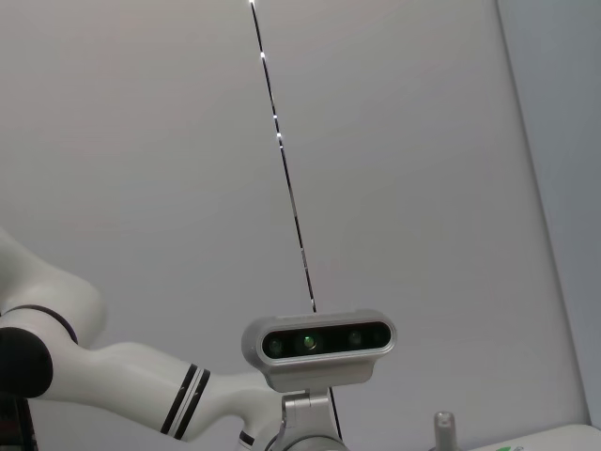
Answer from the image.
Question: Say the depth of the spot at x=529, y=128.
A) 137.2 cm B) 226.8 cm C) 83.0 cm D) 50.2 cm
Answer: C

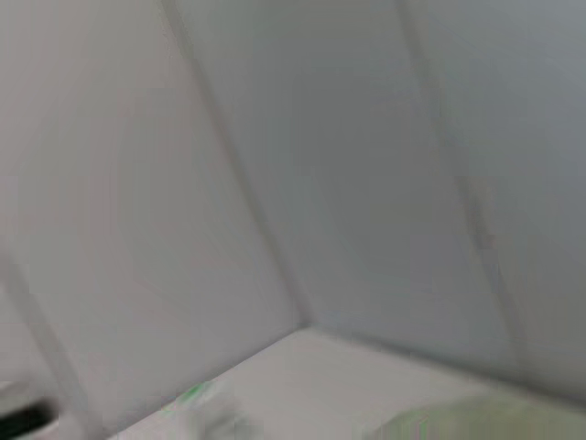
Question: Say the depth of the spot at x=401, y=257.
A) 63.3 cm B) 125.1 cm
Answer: A

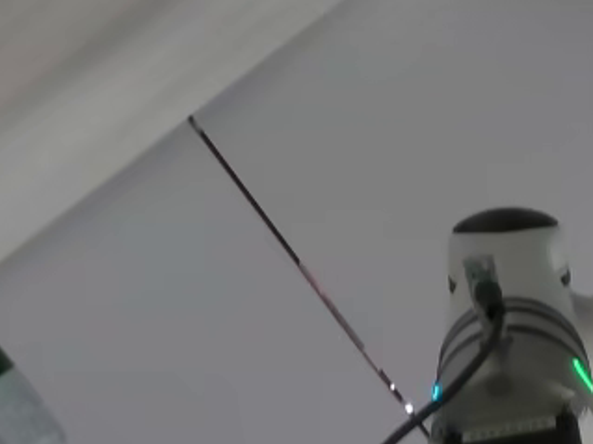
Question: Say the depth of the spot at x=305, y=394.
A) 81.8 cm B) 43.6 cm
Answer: A

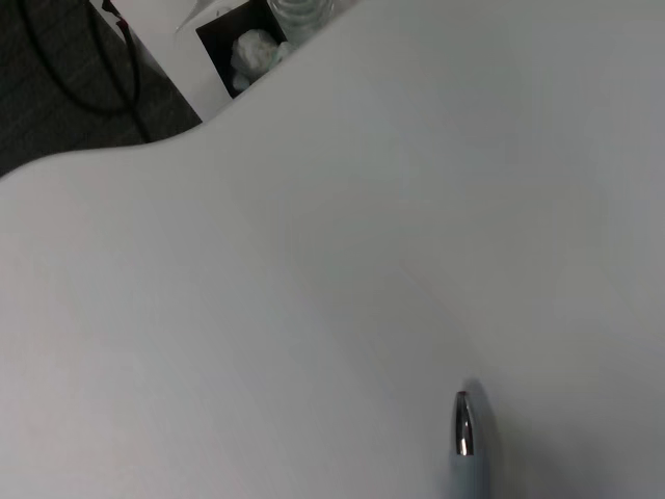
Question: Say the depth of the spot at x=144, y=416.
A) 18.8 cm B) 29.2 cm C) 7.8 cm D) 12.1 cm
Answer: A

